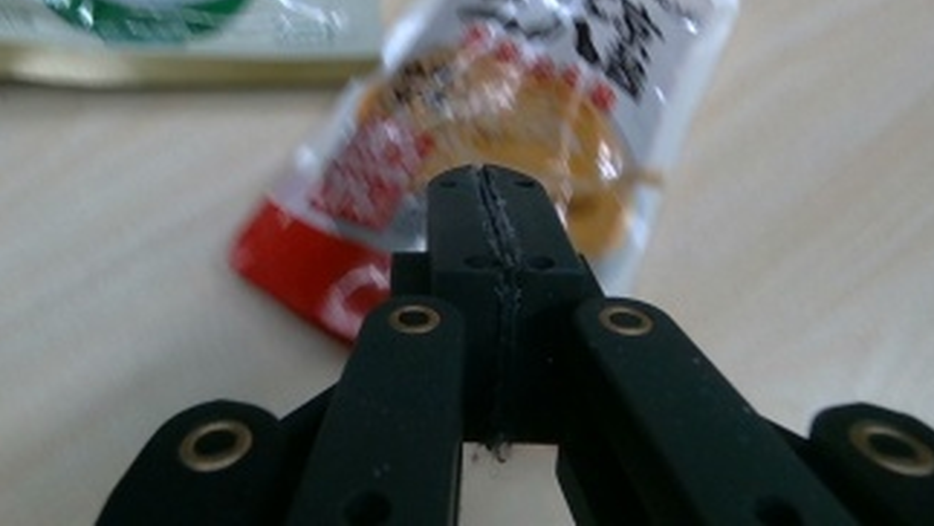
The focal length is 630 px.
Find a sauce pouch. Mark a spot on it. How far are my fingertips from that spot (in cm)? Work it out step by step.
Where the fingertips would meet: pixel (478, 221), depth ≈ 11.4 cm
Sauce pouch: pixel (550, 53), depth ≈ 17.5 cm
Ahead = object depth − fingertip depth = 17.5 − 11.4 = 6.1 cm
Right of the fingertips ≈ 2.5 cm
Down from the fingertips ≈ -4.3 cm
Distance = √(ahead² + right² + down²) = √(6.1² + 2.5² + (-4.3)²) = 7.9 cm
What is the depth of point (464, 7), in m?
0.183
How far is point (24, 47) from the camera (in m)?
0.165
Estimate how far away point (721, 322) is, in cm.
16.7
